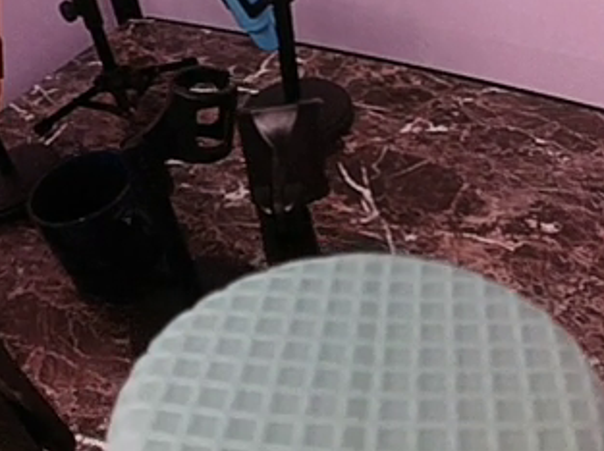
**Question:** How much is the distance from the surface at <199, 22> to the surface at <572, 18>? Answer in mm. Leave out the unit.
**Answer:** 511

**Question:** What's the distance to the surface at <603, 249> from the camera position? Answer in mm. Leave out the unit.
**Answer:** 461

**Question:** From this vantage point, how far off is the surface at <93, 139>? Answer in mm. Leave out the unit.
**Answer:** 681

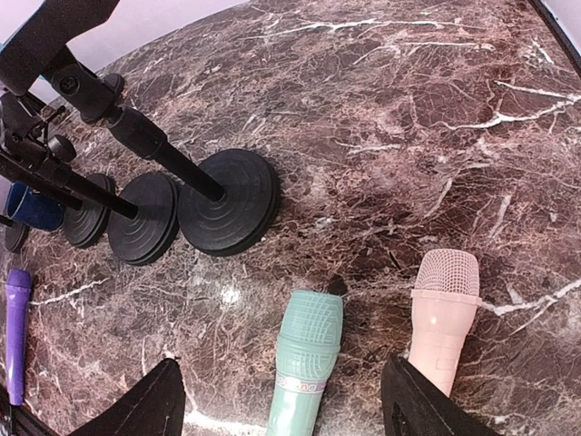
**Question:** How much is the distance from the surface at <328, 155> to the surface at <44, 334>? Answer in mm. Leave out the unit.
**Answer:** 475

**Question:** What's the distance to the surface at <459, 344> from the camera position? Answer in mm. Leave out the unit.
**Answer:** 163

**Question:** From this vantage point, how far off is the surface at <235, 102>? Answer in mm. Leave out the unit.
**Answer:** 352

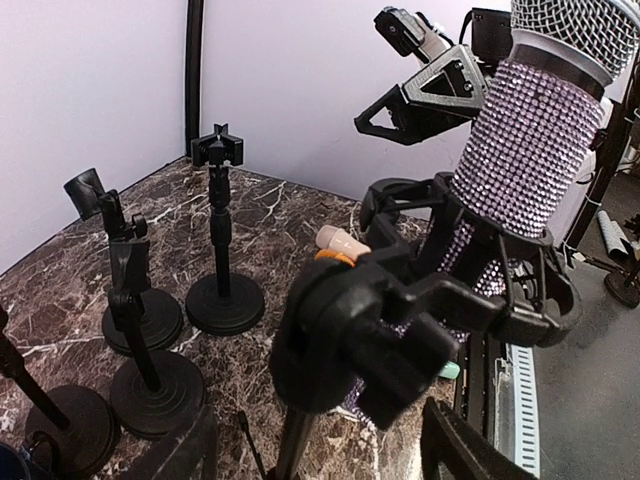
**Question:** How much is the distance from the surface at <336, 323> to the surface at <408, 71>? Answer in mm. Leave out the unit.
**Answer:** 704

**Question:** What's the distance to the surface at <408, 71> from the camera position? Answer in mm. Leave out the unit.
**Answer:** 630

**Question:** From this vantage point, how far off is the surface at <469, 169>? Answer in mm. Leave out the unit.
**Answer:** 103

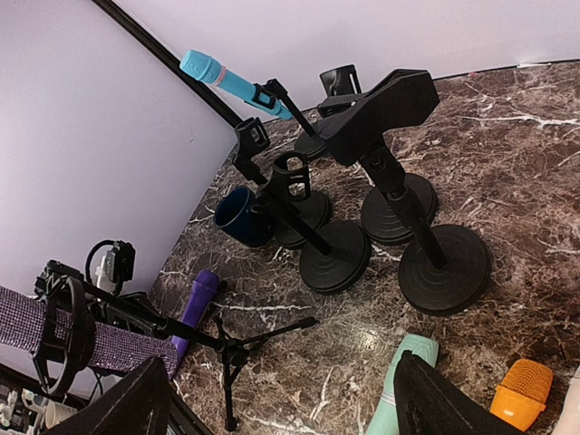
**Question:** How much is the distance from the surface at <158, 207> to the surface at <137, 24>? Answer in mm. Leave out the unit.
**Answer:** 562

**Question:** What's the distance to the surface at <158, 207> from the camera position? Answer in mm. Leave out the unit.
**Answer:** 839

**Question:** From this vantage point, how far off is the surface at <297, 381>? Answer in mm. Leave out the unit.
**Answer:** 357

